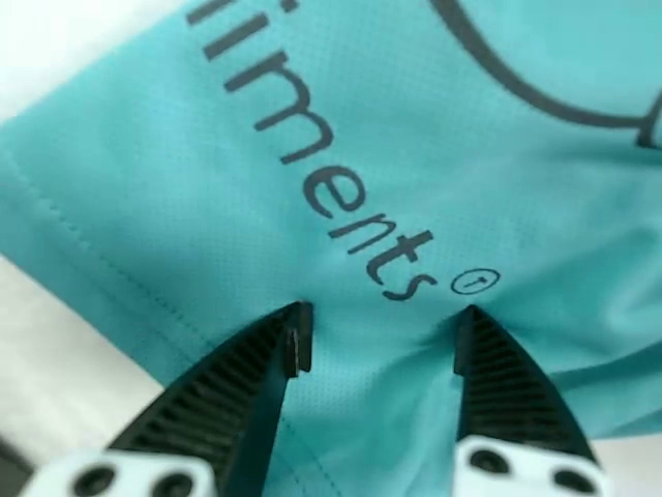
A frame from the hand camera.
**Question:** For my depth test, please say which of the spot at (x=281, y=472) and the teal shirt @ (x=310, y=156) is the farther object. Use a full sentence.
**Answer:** Looking at the spot at (x=281, y=472) and the teal shirt @ (x=310, y=156), the one further back is the spot at (x=281, y=472).

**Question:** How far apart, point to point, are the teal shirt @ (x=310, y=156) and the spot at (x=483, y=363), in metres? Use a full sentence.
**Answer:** The teal shirt @ (x=310, y=156) and the spot at (x=483, y=363) are 0.058 m apart.

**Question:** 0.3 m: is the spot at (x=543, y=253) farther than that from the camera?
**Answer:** No.

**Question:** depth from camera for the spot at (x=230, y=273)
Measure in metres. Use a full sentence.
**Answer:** The depth of the spot at (x=230, y=273) is 0.115 m.

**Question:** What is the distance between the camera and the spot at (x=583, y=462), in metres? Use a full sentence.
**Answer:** From the viewpoint of this photo, the spot at (x=583, y=462) is 0.074 m away.

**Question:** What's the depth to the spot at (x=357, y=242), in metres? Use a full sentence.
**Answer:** In camera coordinates, the spot at (x=357, y=242) has a depth of 0.113 m.

